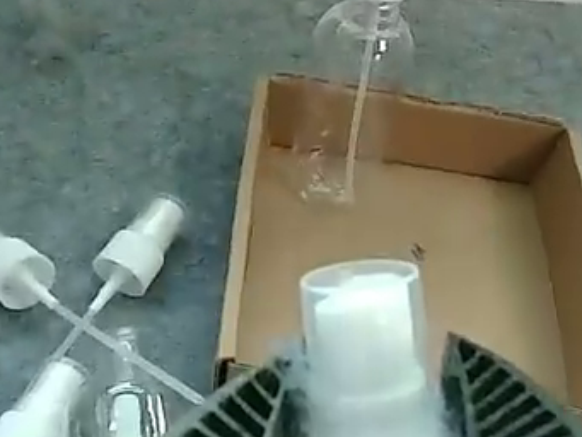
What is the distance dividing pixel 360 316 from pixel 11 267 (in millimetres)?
288

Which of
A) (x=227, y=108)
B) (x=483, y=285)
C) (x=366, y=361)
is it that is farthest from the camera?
(x=227, y=108)

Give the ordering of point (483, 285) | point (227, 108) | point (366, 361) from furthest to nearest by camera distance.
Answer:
1. point (227, 108)
2. point (483, 285)
3. point (366, 361)

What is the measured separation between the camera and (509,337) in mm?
394

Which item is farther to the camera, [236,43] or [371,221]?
[236,43]

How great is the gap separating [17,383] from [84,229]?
96 mm

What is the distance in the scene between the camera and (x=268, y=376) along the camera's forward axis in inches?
4.99

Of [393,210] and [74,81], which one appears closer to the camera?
[393,210]

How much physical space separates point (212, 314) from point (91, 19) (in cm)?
25.9

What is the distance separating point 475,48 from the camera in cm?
56.8

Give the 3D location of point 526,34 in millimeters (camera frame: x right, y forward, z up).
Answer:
(181, 588, 142)

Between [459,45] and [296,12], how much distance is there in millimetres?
125

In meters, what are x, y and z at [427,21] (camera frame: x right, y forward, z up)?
(0.103, 0.583, 0.149)

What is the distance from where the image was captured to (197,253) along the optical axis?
0.42m

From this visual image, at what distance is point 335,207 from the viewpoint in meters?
0.44

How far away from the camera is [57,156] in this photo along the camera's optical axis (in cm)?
45.8

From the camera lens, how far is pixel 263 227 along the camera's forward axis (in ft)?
1.40

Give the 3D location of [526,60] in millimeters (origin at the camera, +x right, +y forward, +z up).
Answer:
(175, 566, 118)

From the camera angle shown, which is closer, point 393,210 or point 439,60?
point 393,210

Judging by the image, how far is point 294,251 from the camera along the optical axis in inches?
16.45

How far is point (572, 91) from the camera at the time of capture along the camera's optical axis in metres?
0.55

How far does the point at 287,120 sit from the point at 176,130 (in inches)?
2.78

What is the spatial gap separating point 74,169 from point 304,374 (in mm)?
354
